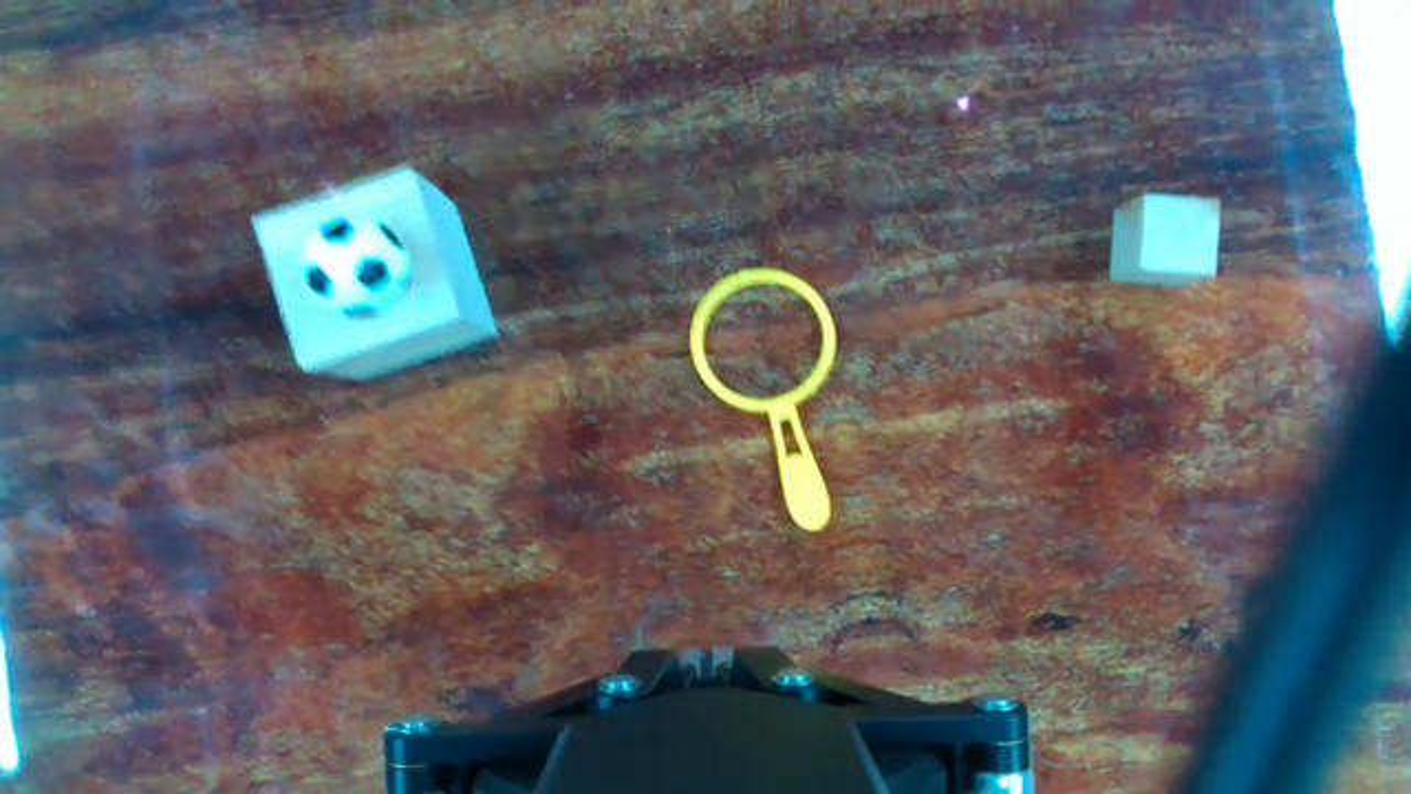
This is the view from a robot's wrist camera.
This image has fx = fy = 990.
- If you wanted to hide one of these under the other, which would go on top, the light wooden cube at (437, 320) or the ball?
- The light wooden cube
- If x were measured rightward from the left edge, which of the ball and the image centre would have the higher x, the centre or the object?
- The centre
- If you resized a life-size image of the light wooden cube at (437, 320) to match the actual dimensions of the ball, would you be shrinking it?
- Yes
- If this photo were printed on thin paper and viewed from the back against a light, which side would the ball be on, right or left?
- Right
